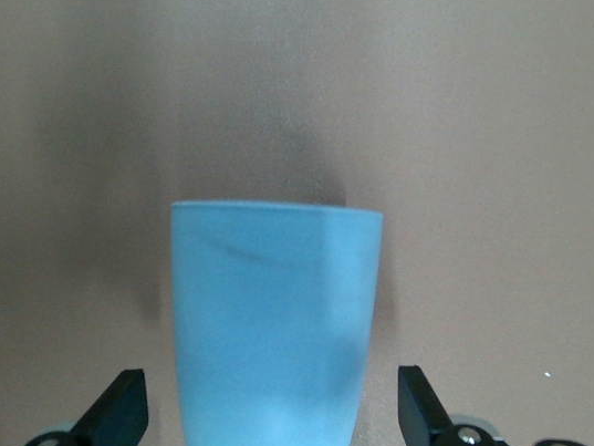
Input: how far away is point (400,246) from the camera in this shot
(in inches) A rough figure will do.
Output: 8 inches.
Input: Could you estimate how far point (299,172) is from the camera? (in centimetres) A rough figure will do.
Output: 20 centimetres.
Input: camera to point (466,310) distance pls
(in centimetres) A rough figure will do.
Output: 20 centimetres.
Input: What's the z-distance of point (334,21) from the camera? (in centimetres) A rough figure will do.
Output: 21 centimetres.
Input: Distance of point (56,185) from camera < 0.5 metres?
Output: Yes.
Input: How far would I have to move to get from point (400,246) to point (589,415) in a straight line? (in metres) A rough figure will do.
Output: 0.12 metres.
